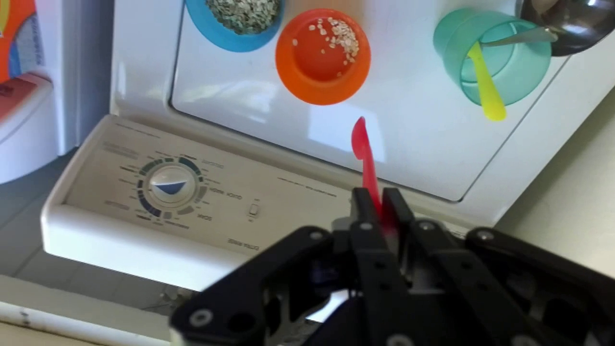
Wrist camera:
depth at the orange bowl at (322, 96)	0.481 m.
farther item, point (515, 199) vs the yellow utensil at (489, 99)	Point (515, 199).
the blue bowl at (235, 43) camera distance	0.454 m.
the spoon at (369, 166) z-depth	0.186 m.
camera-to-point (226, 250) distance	0.487 m.
